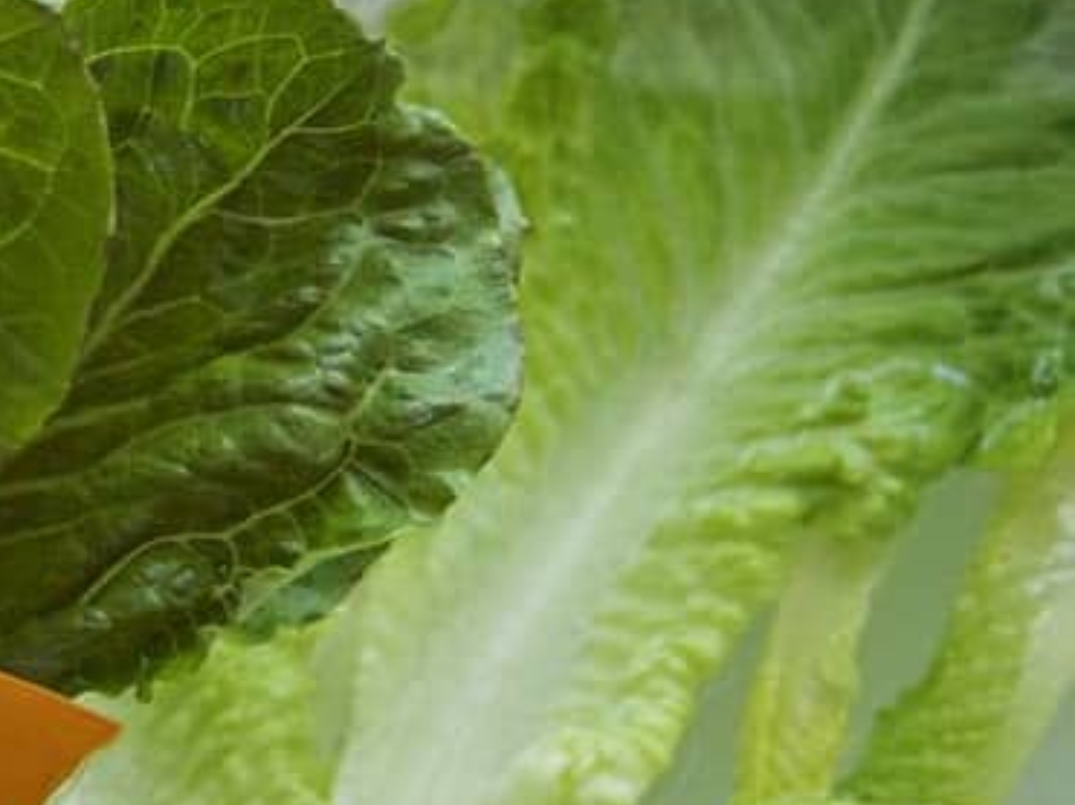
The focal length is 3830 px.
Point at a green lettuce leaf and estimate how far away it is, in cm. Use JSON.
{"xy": [212, 357], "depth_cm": 63.1}
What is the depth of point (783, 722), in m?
0.777
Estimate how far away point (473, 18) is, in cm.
83.2
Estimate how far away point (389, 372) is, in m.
0.620
